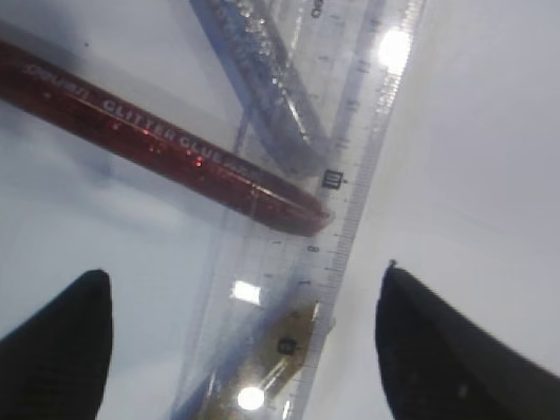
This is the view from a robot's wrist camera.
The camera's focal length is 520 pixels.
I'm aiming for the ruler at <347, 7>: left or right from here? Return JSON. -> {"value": "right"}
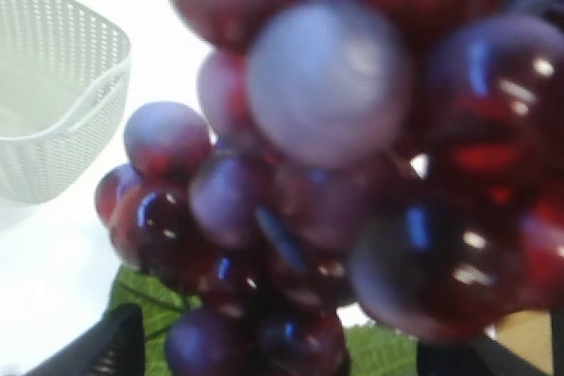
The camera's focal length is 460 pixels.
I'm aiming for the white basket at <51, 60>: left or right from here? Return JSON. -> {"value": "left"}
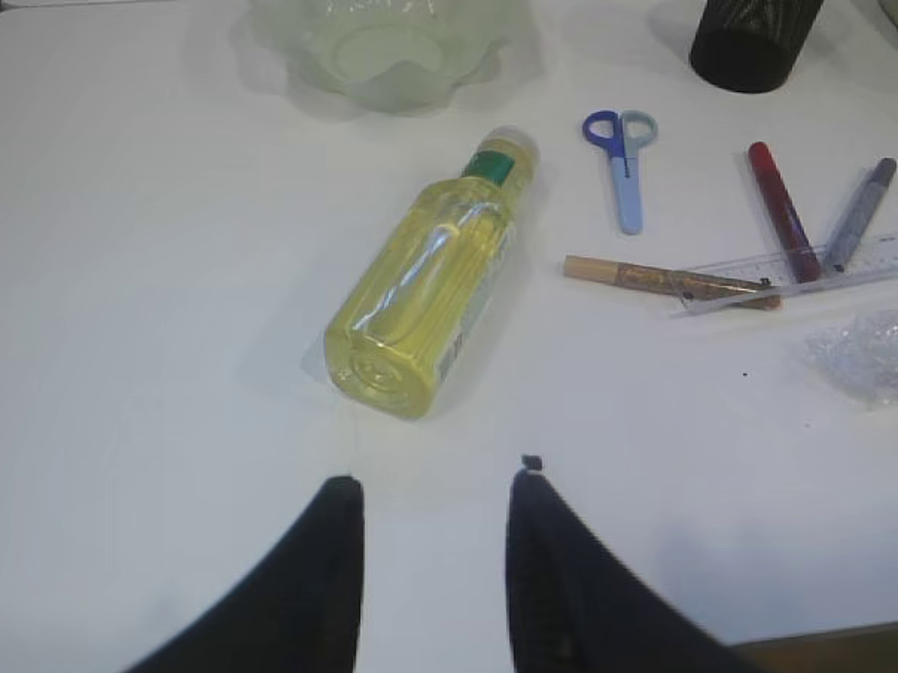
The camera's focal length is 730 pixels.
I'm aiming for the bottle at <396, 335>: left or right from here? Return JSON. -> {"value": "left"}
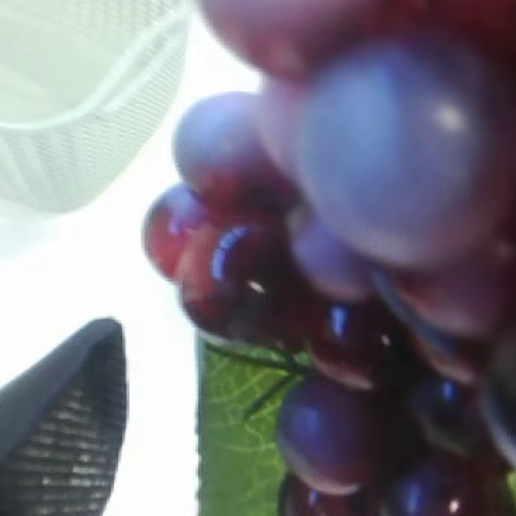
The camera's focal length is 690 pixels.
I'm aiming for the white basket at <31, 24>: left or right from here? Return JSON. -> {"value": "left"}
